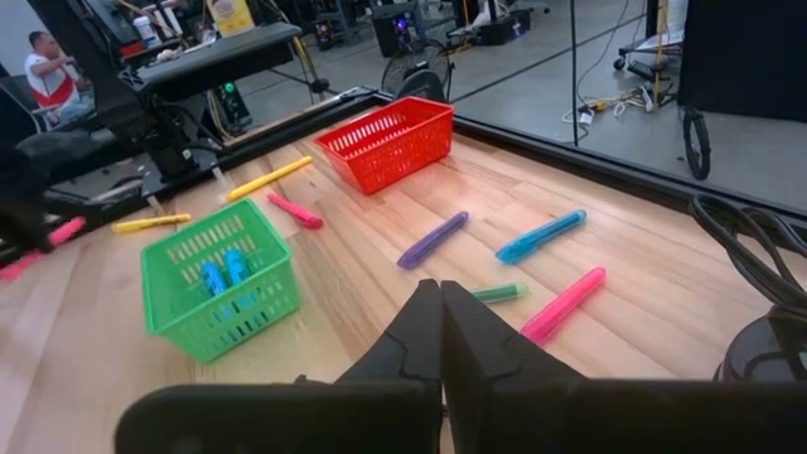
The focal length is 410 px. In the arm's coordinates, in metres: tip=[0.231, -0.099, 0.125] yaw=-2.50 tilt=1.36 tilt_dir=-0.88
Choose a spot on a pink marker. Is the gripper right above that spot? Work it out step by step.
Pink marker: at (542, 327)
Spot straight below the gripper: below the image
Gap right in the image ≈ 0.049 m
Gap up in the image ≈ 0.103 m
Image right, in the arm's axes = (cos(yaw), sin(yaw)) = (cos(-2.50), sin(-2.50)) = (-0.801, -0.598)
Image up, in the arm's axes = (-sin(yaw), cos(yaw)) = (0.598, -0.801)
Move = gap right * image right + gap up * image up = 0.049 * (-0.801, -0.598) + 0.103 * (0.598, -0.801) = (0.022, -0.112) m
New position = tip + move = (0.231, -0.099) + (0.022, -0.112) = (0.253, -0.211) m
Length of the move = sqrt(0.022^2 + (-0.112)^2) = 0.114 m
Lined up (within 0.02 m)? 0.114 >= 0.02, so no
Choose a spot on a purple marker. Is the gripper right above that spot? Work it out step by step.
Purple marker: at (426, 245)
Spot straight below the gripper: below the image
Gap right in the image ≈ -0.021 m
Gap up in the image ≈ 0.216 m
Image right, in the arm's axes = (cos(yaw), sin(yaw)) = (cos(-2.50), sin(-2.50)) = (-0.801, -0.598)
Image up, in the arm's axes = (-sin(yaw), cos(yaw)) = (0.598, -0.801)
Move = gap right * image right + gap up * image up = -0.021 * (-0.801, -0.598) + 0.216 * (0.598, -0.801) = (0.146, -0.160) m
New position = tip + move = (0.231, -0.099) + (0.146, -0.160) = (0.377, -0.259) m
Length of the move = sqrt(0.146^2 + (-0.160)^2) = 0.217 m
Lined up (within 0.02 m)? 0.217 >= 0.02, so no
